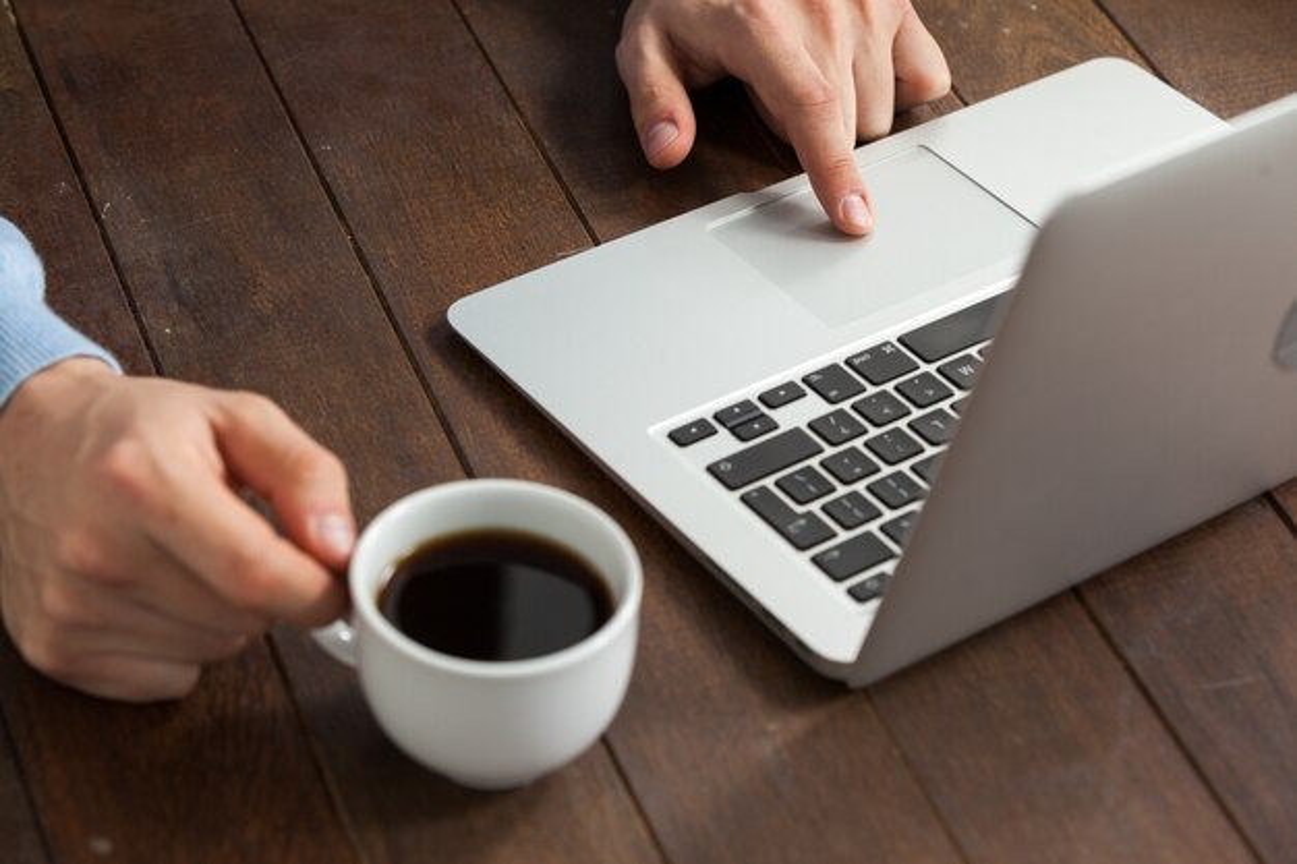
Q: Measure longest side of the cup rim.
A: Lengthwise, the cup rim comes in at around 8.6cm.
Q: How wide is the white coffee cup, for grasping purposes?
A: The width of the white coffee cup is 9.1cm.
